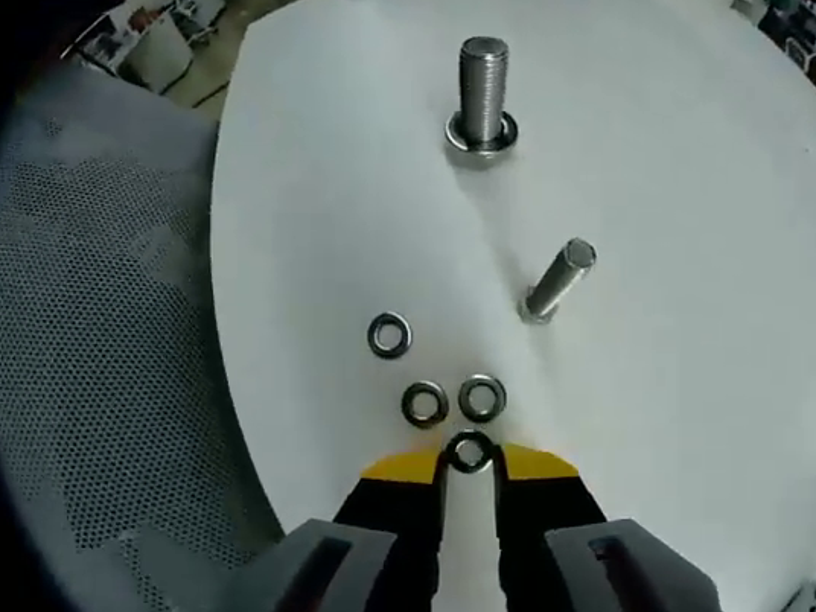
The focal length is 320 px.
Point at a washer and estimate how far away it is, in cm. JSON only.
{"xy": [481, 381], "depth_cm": 13.0}
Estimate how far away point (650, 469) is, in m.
0.12
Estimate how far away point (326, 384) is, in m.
0.13
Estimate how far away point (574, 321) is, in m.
0.14
